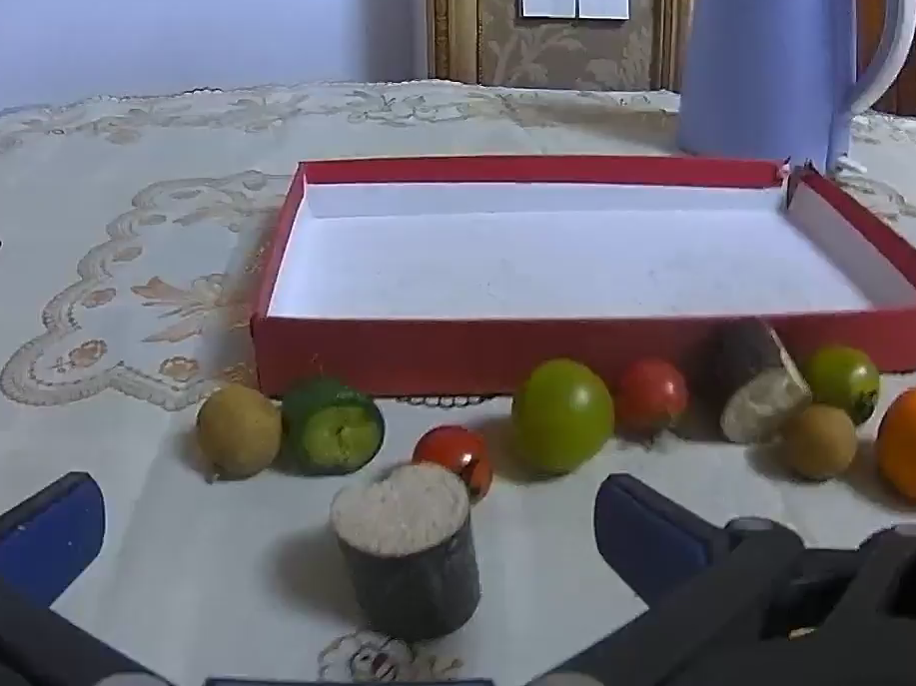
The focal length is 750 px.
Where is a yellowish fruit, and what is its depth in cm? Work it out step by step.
Position in the image: (241, 425)
Edge pixels: (239, 385), (239, 477)
Span in pixels = 477 - 385 = 92 px
Physical span ≈ 2.9 cm
Depth = focal length × physical span / span in pixels = 750 × 2.9 / 92 = 23.6 cm
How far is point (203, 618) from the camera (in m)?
0.18
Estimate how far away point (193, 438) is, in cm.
25.5
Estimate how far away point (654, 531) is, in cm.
10.7
